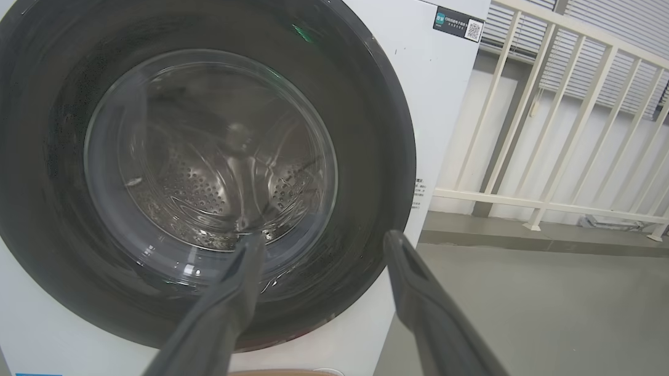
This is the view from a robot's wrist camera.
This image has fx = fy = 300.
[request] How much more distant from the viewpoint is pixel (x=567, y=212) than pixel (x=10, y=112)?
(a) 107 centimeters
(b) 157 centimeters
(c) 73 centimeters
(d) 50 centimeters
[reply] (b)
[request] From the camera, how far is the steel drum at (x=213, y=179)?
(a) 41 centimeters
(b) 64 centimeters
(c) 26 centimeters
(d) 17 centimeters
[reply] (a)
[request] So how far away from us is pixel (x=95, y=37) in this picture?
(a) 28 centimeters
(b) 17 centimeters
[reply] (a)
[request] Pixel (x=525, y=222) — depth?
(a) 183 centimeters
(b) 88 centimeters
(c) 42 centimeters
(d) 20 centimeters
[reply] (a)
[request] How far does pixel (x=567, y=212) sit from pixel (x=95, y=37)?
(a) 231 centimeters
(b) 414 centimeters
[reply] (a)
